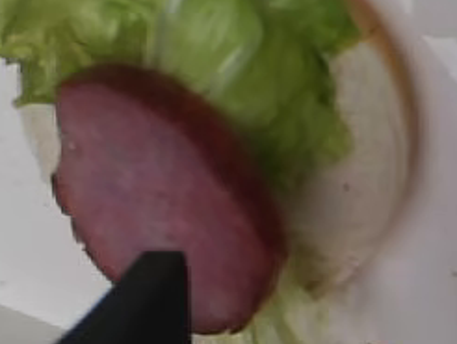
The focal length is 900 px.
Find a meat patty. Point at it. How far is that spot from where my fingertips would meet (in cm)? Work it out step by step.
Where the fingertips would meet: pixel (332, 324), depth ≈ 11.9 cm
Meat patty: pixel (153, 175), depth ≈ 17.5 cm
Ahead = object depth - fingertip depth = 17.5 - 11.9 = 5.6 cm
Right of the fingertips ≈ -3.5 cm
Down from the fingertips ≈ -1.3 cm
Distance = √(ahead² + right² + down²) = √(5.6² + (-3.5)² + (-1.3)²) = 6.7 cm
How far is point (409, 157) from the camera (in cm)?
19.0
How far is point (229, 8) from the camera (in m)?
0.168
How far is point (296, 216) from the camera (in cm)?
19.8
